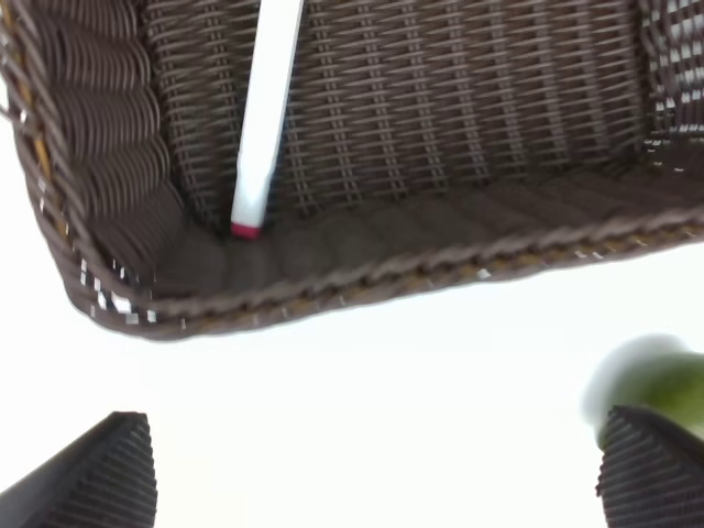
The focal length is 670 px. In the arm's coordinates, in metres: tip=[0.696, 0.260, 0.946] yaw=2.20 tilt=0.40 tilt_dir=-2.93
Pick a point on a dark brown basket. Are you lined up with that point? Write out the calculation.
Dark brown basket: pixel (470, 142)
Going straight down, the gripper lands at: (297, 318)
Gap right in the image ≈ 0.081 m
Gap up in the image ≈ 0.079 m
Image right, in the arm's axes = (cos(yaw), sin(yaw)) = (cos(2.20), sin(2.20)) = (-0.589, 0.808)
Image up, in the arm's axes = (-sin(yaw), cos(yaw)) = (-0.808, -0.589)
Move = gap right * image right + gap up * image up = 0.081 * (-0.589, 0.808) + 0.079 * (-0.808, -0.589) = (-0.112, 0.019) m
Target = tip + move = (0.696, 0.260) + (-0.112, 0.019) = (0.584, 0.279) m
Distance to move = sqrt((-0.112)^2 + 0.019^2) = 0.114 m
Lined up (within 0.02 m)? 0.114 >= 0.02, so no
